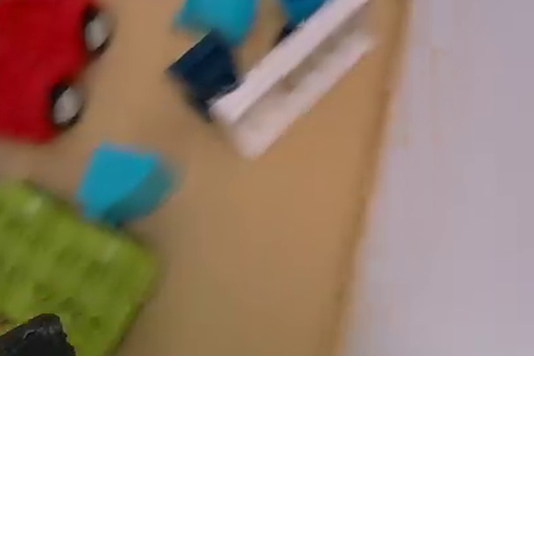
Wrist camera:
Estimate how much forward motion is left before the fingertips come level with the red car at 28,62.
8.0 inches.
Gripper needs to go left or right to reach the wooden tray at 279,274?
Left.
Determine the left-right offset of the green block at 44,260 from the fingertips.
Left: 4.9 inches.
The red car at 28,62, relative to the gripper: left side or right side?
Left.
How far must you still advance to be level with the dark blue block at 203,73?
7.2 inches.
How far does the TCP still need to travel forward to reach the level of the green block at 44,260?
4.8 inches.
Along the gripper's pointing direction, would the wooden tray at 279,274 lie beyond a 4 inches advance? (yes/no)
Yes.
